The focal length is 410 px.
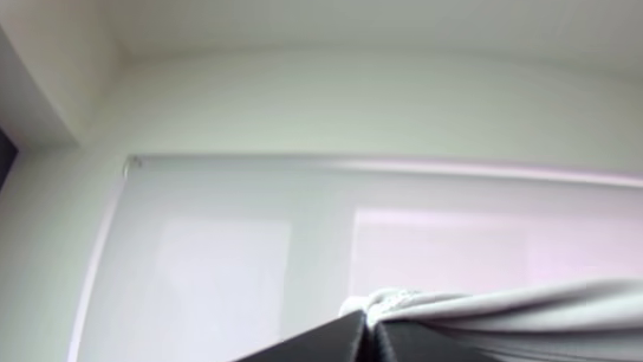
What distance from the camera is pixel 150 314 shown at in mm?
786

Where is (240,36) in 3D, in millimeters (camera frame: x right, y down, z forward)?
(-248, -432, 1153)

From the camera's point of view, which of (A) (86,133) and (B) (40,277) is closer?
(B) (40,277)

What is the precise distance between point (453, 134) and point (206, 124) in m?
0.623

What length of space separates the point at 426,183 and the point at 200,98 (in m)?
0.664

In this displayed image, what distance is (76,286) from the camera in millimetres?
852

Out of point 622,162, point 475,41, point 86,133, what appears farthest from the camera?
point 86,133

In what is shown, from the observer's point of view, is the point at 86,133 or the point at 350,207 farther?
the point at 86,133

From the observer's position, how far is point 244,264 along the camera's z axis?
81.9 cm

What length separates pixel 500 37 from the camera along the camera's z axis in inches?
38.84

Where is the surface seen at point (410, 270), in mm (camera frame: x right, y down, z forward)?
(170, 171, 758)

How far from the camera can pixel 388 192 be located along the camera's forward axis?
0.858 m

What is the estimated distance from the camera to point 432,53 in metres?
1.071

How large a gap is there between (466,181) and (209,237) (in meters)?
0.568

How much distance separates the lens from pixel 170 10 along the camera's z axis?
3.623ft

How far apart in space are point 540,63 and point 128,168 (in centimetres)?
117.5

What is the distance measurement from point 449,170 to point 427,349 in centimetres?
83.2

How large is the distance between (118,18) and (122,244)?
0.738 meters

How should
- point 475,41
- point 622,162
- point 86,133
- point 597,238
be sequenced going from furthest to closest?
point 86,133, point 475,41, point 622,162, point 597,238

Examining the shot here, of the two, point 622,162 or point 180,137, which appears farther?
point 180,137

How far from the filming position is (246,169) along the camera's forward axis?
95.0 cm

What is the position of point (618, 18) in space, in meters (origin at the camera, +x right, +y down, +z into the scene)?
(0.775, -0.464, 0.820)

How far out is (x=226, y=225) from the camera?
2.878 feet
